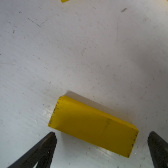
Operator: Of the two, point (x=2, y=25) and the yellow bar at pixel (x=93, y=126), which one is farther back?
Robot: point (x=2, y=25)
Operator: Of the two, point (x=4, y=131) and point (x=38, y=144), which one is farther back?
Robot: point (x=4, y=131)
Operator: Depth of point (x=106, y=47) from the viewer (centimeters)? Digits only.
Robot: 10.8
